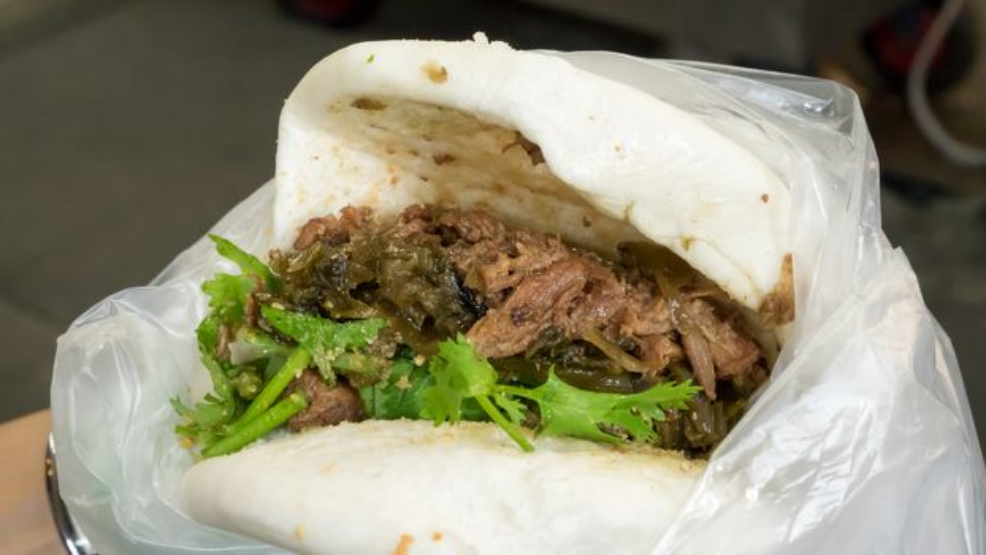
Input: From the image, estimate how long the shredded pork filling at pixel (528, 311) really is. Answer in centimeters. Tell me briefly.
Output: Best guess, 9.7 cm.
Input: How far away does the shredded pork filling at pixel (528, 311) sit from the point where this was shot (centimeters)? Tell me briefly.
Output: Close to 29.0 cm.
